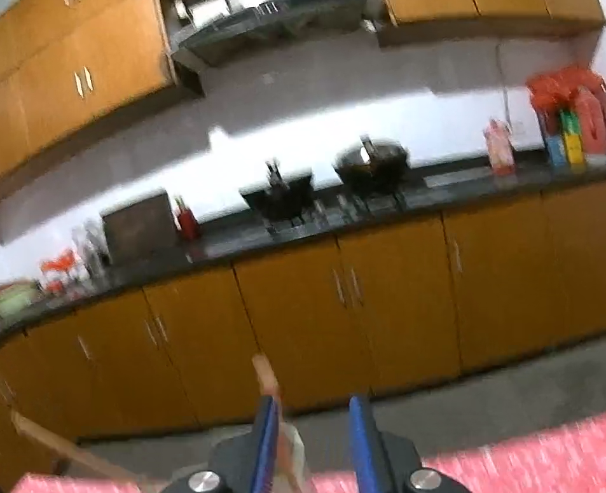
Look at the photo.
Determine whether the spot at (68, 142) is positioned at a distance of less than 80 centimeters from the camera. No.
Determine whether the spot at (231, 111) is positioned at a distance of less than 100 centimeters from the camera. No.
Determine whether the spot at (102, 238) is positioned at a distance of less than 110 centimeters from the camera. No.
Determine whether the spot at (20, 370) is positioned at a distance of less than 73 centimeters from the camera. No.
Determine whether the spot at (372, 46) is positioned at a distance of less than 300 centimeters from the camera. Yes.
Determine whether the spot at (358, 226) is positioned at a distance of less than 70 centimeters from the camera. No.
